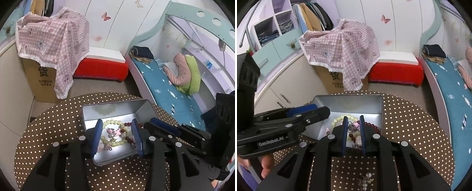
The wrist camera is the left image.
[request] how far the pink checked cloth near column 54, row 38 from the cardboard box near column 42, row 82
[reply] 46.2 centimeters.
[request] how far the spot at pixel column 154, row 50 from the red stool near column 102, row 69
[reply] 103.8 centimeters.
[request] how far the open silver tin near column 111, row 108 from the spot at pixel column 178, row 85
[reply] 138.2 centimeters.
[request] how far the bed near column 169, row 91 from the round desk near column 51, row 124
[reply] 117.9 centimeters.
[request] how far the spot at pixel column 89, row 92 from the spot at pixel column 120, row 31
[reply] 97.5 centimeters.
[request] how far the spot at pixel column 70, row 79 from the spot at pixel column 53, row 86
[reply] 24.8 centimeters.
[request] What's the distance from my viewpoint to the bed near column 169, row 91?
[reply] 101.7 centimeters.
